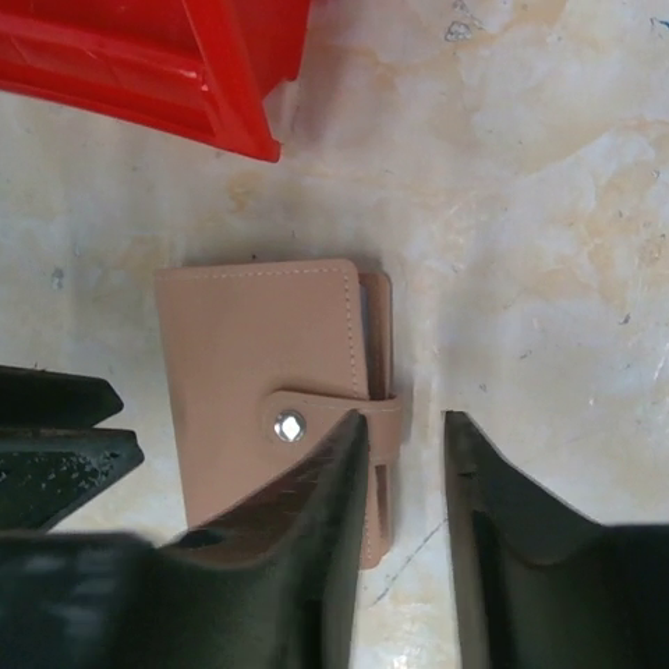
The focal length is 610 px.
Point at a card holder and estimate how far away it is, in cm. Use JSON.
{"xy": [273, 326], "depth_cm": 19.0}
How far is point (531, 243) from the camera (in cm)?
18.9
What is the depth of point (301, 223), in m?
0.203
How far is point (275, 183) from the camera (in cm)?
20.1
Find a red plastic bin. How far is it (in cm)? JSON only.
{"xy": [174, 66], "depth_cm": 15.3}
